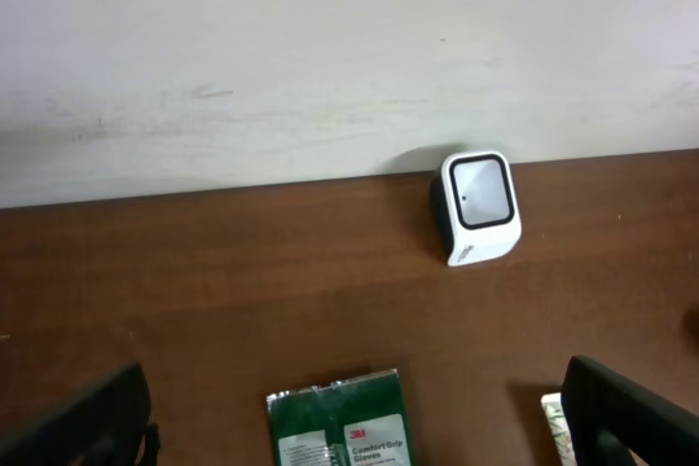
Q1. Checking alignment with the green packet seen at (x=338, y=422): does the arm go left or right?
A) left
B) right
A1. A

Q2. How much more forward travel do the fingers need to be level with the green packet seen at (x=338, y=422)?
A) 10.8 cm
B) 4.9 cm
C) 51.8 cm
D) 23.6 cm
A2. D

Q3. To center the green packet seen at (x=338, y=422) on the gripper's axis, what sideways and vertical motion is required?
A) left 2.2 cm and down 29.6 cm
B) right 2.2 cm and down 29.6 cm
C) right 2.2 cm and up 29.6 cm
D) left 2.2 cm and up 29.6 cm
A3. A

